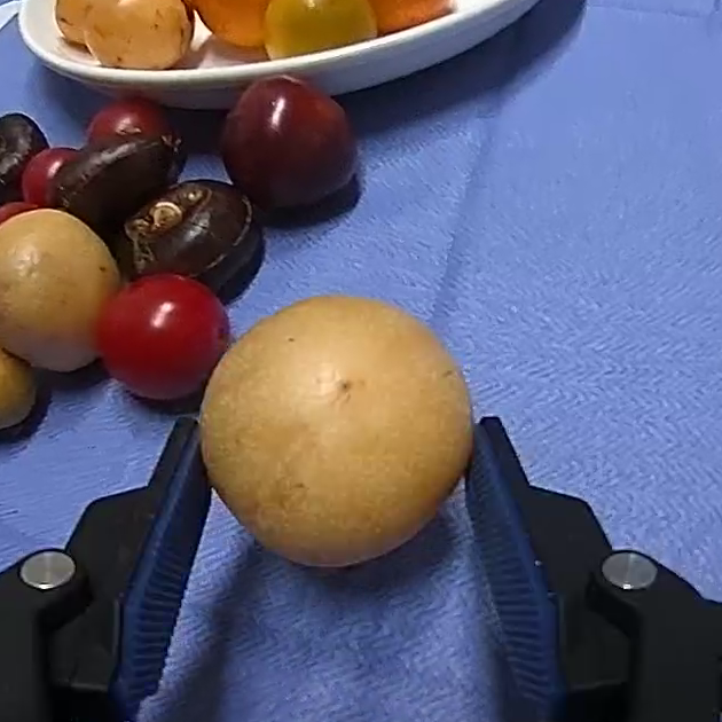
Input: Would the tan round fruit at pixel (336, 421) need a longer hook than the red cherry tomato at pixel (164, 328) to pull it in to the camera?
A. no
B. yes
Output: A. no
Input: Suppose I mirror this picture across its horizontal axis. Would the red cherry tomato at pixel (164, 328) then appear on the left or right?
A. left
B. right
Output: A. left
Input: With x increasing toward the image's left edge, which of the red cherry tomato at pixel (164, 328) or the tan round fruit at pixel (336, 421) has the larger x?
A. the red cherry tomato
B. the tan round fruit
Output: A. the red cherry tomato
